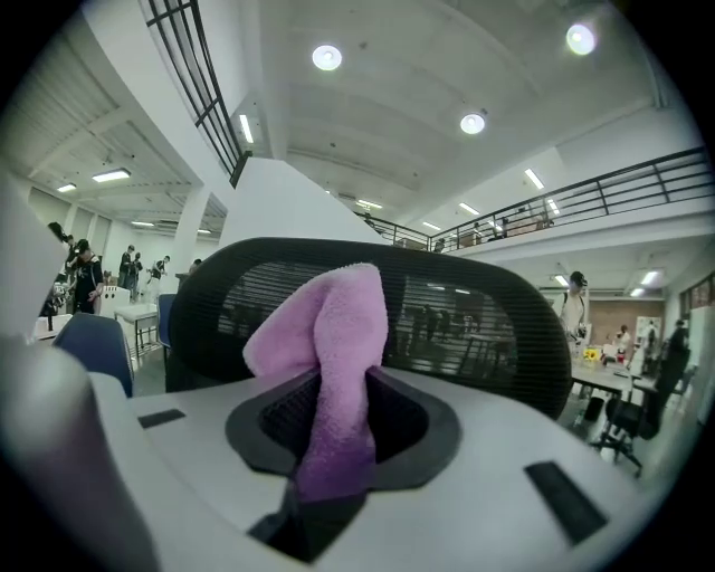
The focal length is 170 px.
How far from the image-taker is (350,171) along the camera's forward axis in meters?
5.060

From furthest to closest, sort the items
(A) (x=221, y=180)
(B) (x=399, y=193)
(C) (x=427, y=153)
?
(B) (x=399, y=193) → (C) (x=427, y=153) → (A) (x=221, y=180)

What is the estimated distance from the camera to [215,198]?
2.024m

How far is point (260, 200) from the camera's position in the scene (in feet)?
8.415

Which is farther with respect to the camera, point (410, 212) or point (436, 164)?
point (410, 212)

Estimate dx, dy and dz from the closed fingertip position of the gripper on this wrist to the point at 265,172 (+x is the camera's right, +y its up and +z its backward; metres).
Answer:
(-1.560, 2.147, -2.460)

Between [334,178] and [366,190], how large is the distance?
1298 millimetres

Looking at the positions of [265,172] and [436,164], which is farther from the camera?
[436,164]

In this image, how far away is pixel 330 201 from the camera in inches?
112.05

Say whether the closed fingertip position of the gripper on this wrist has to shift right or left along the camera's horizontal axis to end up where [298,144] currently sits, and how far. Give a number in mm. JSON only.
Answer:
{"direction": "left", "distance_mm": 1583}

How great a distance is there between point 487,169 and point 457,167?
966 mm

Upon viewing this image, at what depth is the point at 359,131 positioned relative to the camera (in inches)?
141.27

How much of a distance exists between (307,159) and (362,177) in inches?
76.41

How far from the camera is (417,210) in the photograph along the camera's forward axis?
18.689 feet

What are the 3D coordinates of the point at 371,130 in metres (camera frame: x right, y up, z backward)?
(0.556, 4.136, -3.502)

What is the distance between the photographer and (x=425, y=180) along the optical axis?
16.033ft

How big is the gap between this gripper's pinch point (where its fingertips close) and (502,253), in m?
4.008

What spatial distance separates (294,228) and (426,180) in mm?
4893

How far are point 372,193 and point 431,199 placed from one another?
226.9cm

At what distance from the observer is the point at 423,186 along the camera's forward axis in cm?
505.8

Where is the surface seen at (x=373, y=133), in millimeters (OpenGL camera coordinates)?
(625, 4114, -3599)

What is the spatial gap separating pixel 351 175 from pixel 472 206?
4390 millimetres

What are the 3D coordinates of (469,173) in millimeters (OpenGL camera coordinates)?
(3151, 2974, -3413)

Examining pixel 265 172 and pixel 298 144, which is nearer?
pixel 265 172

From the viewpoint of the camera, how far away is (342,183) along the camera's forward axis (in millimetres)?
5696

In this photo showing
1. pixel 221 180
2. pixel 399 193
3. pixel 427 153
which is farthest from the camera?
pixel 399 193
